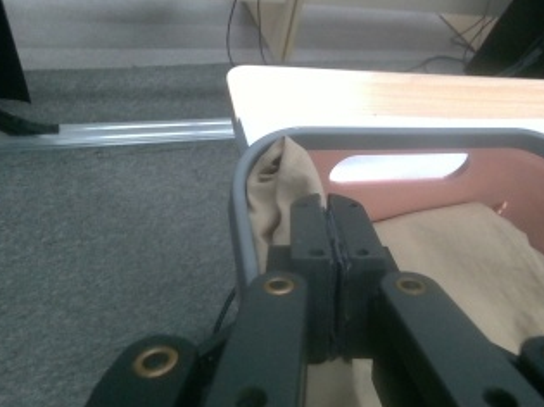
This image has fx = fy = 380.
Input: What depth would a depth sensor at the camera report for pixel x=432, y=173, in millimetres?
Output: 211
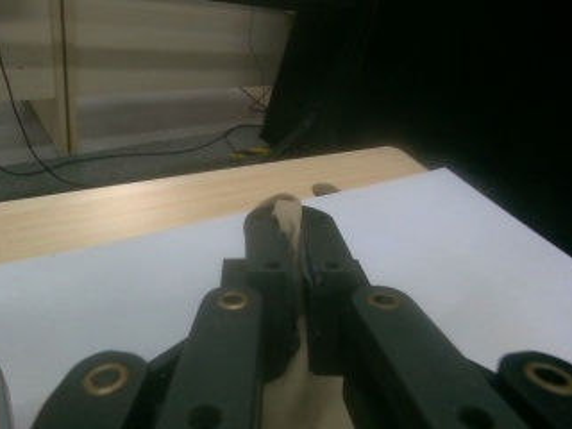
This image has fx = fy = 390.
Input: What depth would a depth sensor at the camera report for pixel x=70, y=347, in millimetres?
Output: 250
